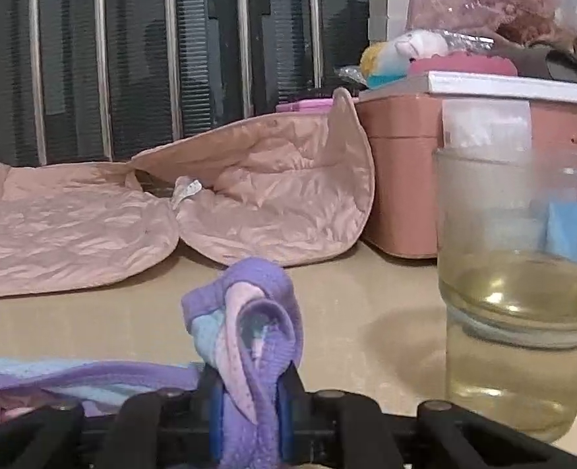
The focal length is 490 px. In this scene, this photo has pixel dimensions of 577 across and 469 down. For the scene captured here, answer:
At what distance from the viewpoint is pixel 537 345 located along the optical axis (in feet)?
0.514

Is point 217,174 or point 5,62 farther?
point 5,62

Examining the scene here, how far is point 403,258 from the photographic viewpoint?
0.407m

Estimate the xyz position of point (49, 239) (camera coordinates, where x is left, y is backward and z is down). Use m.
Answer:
(0.261, -0.493, 0.003)

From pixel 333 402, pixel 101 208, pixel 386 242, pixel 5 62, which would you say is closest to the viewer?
pixel 333 402

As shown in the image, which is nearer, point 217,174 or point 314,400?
point 314,400

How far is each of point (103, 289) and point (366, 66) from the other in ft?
1.232

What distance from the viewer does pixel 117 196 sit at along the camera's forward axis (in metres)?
0.714

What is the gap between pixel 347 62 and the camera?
0.898 meters

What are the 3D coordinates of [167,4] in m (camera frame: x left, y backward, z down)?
(0.217, -0.819, -0.429)

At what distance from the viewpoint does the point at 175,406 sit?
0.092 metres

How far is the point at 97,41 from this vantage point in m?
0.816

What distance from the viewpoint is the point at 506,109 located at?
1.070ft

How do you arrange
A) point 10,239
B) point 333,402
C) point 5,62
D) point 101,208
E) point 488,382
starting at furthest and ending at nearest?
point 5,62 → point 101,208 → point 10,239 → point 488,382 → point 333,402

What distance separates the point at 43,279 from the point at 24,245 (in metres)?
0.135

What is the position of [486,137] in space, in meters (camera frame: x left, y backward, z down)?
(-0.143, -0.329, -0.070)

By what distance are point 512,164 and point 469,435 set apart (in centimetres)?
10.0

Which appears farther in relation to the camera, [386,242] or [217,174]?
[217,174]

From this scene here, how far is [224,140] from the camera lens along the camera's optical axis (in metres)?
0.661

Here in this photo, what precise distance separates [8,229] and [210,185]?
0.992 feet

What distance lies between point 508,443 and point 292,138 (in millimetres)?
576

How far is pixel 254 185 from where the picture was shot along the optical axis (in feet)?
2.146
